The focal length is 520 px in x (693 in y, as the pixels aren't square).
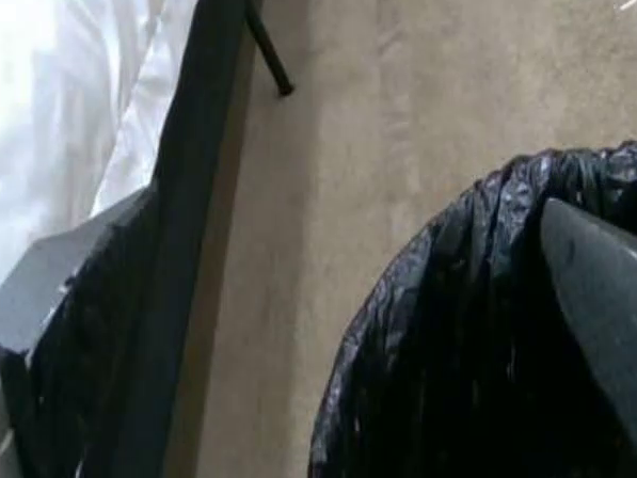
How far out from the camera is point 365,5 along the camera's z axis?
1.085m

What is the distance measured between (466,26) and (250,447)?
2.040 ft

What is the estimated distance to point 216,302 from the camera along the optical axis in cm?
81.5

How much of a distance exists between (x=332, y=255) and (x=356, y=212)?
64 mm

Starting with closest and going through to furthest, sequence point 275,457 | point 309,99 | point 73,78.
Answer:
point 73,78, point 275,457, point 309,99

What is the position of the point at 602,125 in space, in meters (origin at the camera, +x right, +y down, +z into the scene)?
(0.352, -0.106, 0.652)

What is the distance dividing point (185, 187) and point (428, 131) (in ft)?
1.353

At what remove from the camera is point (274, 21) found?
1244 millimetres

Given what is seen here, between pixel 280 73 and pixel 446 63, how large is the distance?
1.112ft

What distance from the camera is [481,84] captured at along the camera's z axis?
79.3 centimetres

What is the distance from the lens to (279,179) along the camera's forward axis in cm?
90.5

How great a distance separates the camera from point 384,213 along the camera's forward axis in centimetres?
74.8

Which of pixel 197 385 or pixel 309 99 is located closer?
pixel 197 385

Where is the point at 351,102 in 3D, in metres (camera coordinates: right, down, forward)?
(0.058, -0.181, 0.925)

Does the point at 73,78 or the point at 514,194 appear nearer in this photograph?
the point at 514,194

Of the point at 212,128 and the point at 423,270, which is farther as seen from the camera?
the point at 212,128

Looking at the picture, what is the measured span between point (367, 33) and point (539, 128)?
43.0cm

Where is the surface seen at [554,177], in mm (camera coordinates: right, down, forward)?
(125, -24, 279)

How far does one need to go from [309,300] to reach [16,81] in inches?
18.60

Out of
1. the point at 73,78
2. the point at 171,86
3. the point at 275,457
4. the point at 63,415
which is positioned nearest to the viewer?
the point at 63,415

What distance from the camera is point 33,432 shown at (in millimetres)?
72

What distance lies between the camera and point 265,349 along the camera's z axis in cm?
71.6

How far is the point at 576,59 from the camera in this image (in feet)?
2.395
